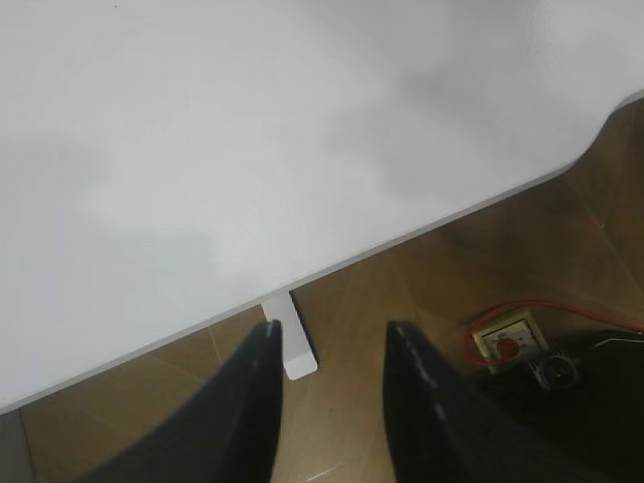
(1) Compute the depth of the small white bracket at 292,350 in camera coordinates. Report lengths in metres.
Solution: ~0.986 metres
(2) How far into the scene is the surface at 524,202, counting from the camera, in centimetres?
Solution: ~102.7 centimetres
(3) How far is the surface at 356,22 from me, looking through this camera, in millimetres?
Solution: ~348 millimetres
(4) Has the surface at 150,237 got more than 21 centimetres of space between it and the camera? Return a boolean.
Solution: True
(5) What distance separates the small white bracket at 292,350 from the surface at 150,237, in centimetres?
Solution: ~69.5 centimetres
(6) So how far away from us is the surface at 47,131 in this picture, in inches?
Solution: ~14.0 inches
